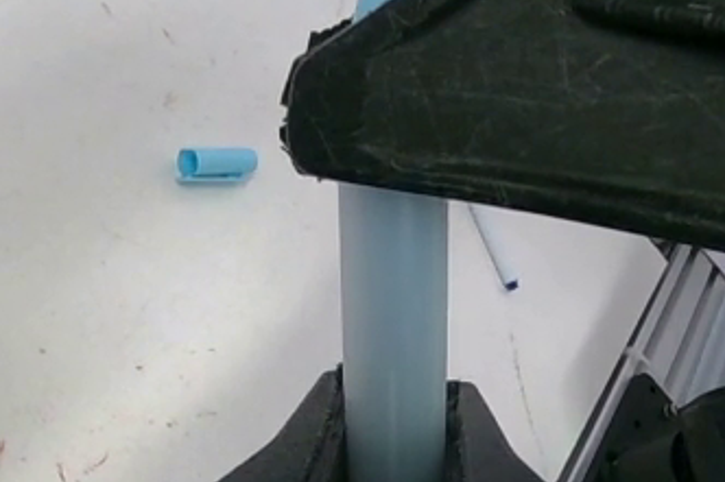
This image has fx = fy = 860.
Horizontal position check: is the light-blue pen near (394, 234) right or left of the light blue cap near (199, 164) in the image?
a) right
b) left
a)

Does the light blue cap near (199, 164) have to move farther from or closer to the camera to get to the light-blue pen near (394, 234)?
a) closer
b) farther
a)

